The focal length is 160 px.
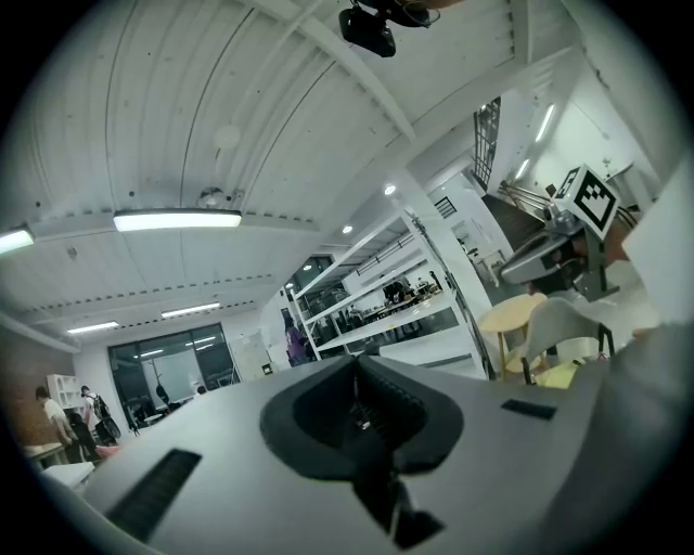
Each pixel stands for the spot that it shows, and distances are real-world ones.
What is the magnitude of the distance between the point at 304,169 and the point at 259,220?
862 mm

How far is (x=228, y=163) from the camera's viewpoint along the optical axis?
3.685 ft

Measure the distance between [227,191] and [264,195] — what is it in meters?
0.434

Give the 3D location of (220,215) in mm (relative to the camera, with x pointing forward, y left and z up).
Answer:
(1231, 1198, 566)

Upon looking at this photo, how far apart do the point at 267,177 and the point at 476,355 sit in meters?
2.602

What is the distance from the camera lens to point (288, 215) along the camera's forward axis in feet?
7.361

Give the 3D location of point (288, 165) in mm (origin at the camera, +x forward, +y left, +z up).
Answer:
(1510, 659, 1201)

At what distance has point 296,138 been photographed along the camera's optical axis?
1252 mm

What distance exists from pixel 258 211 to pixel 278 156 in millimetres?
806

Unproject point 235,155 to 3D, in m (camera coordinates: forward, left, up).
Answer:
(1.101, 1.035, 1.097)

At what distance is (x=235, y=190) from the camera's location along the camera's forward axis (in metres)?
1.433

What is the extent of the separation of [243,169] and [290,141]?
53.4 cm

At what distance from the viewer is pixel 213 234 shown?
1782 mm

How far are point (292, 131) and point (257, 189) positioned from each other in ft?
2.448

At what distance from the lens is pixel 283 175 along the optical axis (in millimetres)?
1594

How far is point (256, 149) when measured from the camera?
3.787 ft

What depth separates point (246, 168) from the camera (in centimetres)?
128.5

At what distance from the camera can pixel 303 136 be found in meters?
1.263
